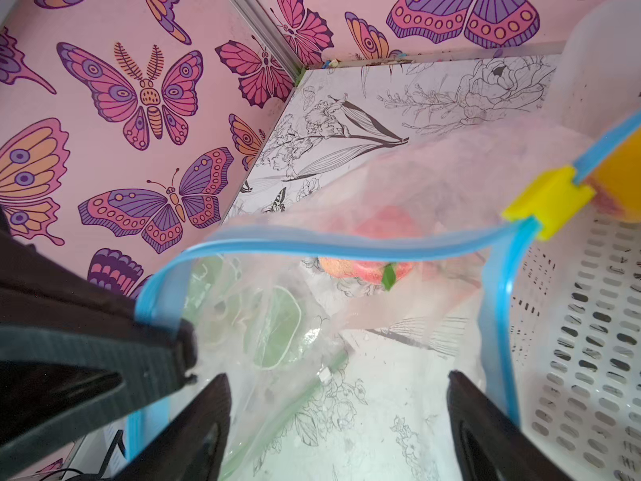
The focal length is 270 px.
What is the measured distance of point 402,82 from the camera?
425mm

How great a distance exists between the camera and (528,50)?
12.83 inches

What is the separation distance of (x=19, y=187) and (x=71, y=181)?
0.061m

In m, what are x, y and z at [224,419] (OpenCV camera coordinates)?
(-0.032, 0.056, 0.094)

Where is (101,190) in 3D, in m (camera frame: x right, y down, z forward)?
(-0.396, -0.086, 0.521)

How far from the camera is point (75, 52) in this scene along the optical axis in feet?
1.459

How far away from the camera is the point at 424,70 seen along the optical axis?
1.329 ft

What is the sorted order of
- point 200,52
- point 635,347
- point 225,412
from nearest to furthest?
point 225,412 → point 635,347 → point 200,52

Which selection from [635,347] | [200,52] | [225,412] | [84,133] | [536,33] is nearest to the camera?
[225,412]

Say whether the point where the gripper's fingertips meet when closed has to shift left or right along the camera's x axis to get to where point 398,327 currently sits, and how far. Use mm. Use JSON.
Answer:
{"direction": "right", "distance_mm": 83}

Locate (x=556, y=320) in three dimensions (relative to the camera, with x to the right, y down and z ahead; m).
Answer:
(0.202, 0.063, 0.218)

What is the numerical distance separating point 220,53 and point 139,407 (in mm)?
657

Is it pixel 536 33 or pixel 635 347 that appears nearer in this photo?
pixel 635 347

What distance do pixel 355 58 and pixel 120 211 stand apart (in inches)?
21.54

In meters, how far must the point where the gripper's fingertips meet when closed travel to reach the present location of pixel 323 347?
0.268

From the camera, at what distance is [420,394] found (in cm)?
26.9

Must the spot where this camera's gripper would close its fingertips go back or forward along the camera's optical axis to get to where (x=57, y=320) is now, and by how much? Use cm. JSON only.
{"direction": "back", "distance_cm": 2.5}

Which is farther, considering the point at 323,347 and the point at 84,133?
the point at 84,133

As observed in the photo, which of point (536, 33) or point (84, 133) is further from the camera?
point (84, 133)

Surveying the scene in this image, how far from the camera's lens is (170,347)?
0.250 feet

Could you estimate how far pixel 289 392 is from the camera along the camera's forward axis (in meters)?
0.359

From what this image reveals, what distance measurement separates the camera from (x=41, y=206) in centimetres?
47.8

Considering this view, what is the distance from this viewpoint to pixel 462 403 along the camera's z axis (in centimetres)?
8.2

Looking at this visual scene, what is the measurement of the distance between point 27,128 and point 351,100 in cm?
50.9

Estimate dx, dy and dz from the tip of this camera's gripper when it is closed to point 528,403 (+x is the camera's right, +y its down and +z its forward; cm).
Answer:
(16.4, 7.6, 11.7)

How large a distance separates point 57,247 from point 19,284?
58.1 centimetres

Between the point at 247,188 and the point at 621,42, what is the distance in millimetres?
557
